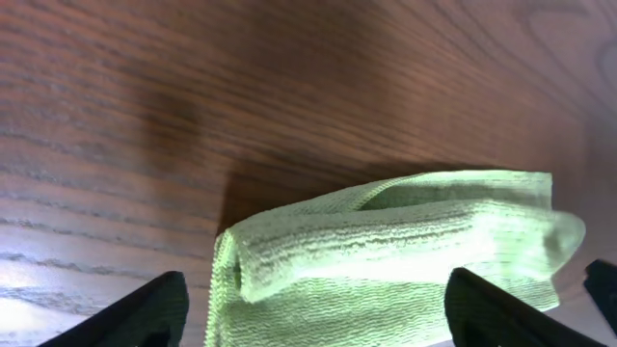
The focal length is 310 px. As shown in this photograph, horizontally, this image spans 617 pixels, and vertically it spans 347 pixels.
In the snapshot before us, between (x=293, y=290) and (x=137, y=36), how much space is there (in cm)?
13.9

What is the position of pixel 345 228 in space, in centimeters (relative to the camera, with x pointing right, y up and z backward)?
(1.6, -2.6, -14.7)

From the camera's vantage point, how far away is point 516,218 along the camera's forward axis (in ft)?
0.785

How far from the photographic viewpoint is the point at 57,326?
0.432 feet

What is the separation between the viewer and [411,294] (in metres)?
0.205

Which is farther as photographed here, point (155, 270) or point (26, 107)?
point (155, 270)

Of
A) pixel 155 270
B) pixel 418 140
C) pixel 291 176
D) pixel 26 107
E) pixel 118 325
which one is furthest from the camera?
pixel 418 140

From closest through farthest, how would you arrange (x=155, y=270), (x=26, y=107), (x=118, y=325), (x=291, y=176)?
(x=118, y=325) → (x=26, y=107) → (x=155, y=270) → (x=291, y=176)

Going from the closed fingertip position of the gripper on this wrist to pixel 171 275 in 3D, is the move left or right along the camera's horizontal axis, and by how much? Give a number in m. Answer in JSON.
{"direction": "left", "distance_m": 0.039}

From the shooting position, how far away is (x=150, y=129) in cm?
13.8

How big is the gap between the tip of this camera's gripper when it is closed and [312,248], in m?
0.042

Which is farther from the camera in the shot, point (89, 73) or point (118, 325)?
point (89, 73)

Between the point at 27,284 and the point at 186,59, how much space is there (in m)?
0.114

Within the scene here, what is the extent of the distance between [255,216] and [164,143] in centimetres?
5.6

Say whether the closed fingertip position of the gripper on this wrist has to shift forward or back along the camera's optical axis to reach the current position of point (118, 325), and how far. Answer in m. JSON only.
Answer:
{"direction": "back", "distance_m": 0.032}

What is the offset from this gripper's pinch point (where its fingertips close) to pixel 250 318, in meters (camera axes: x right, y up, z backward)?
(-0.029, -0.036, -0.056)

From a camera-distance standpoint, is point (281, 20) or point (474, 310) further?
point (281, 20)

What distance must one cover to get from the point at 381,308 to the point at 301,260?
0.282ft

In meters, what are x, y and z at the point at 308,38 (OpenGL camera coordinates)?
(-0.002, 0.073, -0.167)

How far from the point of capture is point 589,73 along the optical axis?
308 millimetres

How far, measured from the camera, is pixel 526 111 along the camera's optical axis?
0.876ft

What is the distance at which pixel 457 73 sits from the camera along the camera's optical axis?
0.222 m

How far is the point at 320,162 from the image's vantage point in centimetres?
18.0

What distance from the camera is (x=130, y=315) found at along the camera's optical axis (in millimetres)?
68

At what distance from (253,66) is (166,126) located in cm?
5.1

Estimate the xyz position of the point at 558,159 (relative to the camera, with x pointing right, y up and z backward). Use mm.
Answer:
(241, 14, -301)

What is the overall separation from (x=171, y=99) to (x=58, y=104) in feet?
0.136
